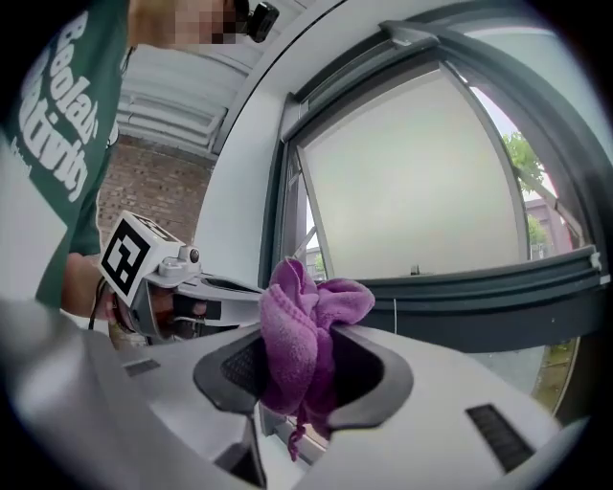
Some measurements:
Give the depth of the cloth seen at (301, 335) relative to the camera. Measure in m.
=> 0.064 m.
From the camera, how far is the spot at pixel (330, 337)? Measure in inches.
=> 3.2 in.
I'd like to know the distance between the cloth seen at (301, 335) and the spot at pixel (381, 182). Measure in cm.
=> 55.9 cm.
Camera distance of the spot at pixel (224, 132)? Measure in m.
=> 1.164 m.
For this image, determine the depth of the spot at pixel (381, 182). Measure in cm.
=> 46.0 cm.
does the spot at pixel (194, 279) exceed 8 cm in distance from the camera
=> Yes.
